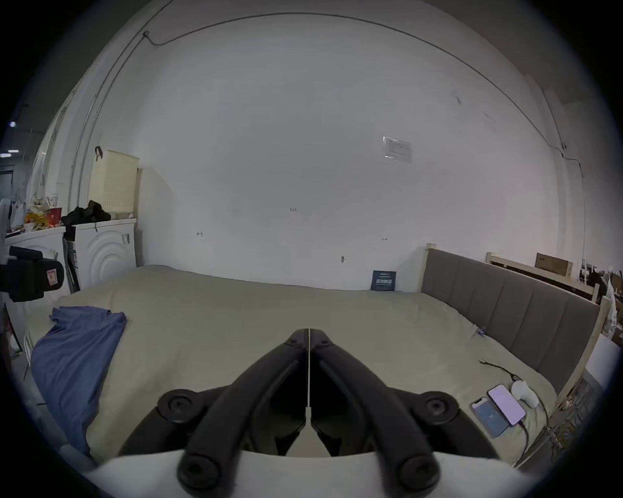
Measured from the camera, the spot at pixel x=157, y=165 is 103 cm away.
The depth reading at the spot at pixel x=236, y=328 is 58 cm.
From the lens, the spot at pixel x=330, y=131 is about 105 cm away.
